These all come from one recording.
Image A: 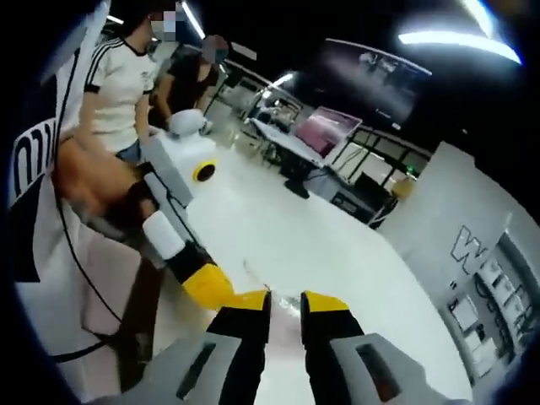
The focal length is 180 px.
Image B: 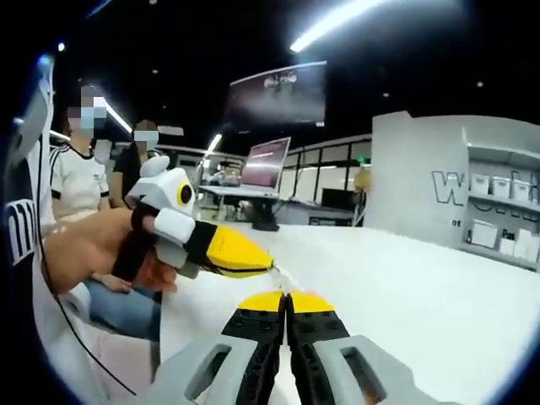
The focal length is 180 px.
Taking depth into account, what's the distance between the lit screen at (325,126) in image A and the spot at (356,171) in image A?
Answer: About 13.1ft.
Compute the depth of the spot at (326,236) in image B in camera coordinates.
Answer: 2.3ft, roughly.
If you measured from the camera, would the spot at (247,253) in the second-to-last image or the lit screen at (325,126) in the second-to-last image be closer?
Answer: The spot at (247,253) in the second-to-last image is closer.
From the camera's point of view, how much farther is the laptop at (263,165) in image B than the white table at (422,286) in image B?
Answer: About 1.8ft further away.
